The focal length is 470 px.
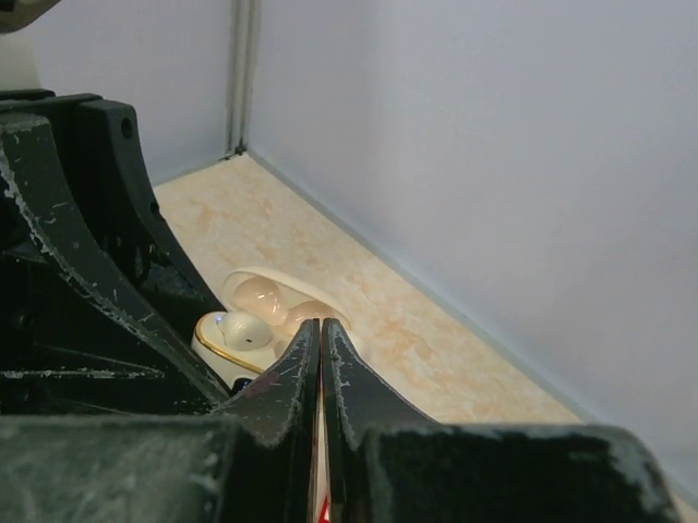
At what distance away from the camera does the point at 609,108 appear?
474 millimetres

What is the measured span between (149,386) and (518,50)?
504 mm

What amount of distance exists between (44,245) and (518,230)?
21.80 inches

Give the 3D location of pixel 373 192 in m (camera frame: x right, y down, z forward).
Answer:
(0.036, -0.105, 0.717)

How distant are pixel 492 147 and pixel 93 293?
519 mm

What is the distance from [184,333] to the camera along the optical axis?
0.595ft

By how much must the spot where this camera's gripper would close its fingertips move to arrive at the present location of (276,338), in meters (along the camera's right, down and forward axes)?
(-0.017, 0.005, 0.014)

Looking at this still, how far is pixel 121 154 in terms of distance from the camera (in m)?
0.163

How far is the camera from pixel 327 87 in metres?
0.691

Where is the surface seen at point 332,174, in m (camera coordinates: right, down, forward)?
(-0.028, -0.139, 0.756)

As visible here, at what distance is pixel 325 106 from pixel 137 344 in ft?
2.028

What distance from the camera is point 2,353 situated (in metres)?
0.136

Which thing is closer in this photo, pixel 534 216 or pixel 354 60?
pixel 534 216

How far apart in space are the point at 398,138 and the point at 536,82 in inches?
7.68

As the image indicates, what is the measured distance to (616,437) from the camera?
3.4cm

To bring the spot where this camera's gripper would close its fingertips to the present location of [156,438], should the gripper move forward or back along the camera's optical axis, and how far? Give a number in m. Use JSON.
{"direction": "back", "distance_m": 0.116}

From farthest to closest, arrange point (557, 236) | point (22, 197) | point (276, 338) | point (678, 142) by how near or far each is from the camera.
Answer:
point (557, 236), point (678, 142), point (276, 338), point (22, 197)

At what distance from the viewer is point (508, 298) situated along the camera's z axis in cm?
64.2

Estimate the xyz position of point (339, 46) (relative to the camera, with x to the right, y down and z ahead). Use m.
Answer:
(-0.013, -0.296, 0.649)

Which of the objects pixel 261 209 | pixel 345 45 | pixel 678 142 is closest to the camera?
pixel 678 142

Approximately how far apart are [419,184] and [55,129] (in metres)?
0.548

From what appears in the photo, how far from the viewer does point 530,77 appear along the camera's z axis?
0.509m

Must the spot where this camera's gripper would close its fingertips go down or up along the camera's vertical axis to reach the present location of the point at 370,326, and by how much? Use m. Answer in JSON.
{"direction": "down", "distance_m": 0.065}

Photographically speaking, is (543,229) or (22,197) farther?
(543,229)

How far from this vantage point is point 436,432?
0.111 ft

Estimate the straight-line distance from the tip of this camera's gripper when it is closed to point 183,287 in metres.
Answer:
0.062
